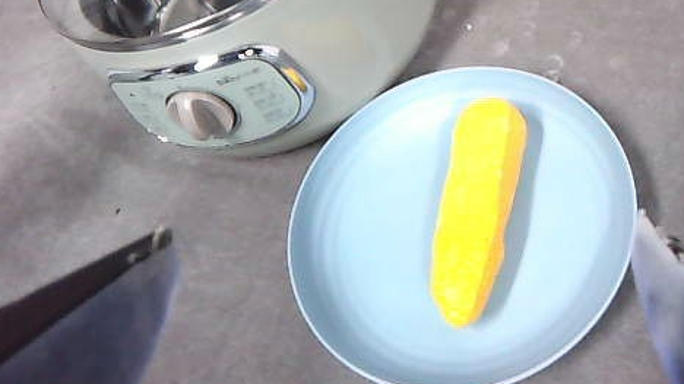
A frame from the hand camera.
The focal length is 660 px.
* **wrist-cam fingertip alignment to the plate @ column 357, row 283:** 31 mm left, 156 mm down
* **side offset from the jaws to the corn:** 37 mm right
* **jaw tips to the plate forward along the gripper's axis:** 207 mm
